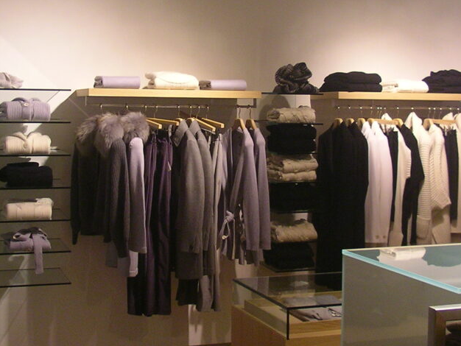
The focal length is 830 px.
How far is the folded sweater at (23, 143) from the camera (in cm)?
460.2
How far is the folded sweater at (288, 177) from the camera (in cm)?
505.3
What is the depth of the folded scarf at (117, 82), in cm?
474.9
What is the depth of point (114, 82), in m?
4.713
